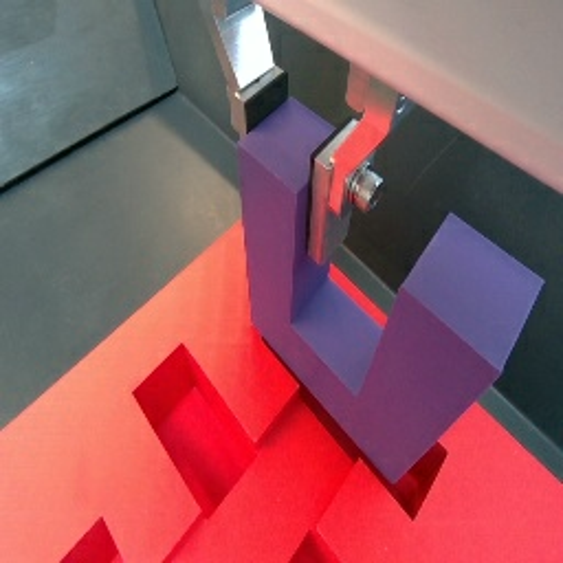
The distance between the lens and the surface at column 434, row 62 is 6.3 cm.
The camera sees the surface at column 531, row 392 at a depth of 23.1 cm.
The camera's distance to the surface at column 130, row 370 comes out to 19.0 cm.
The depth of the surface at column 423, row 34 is 6.3 cm.
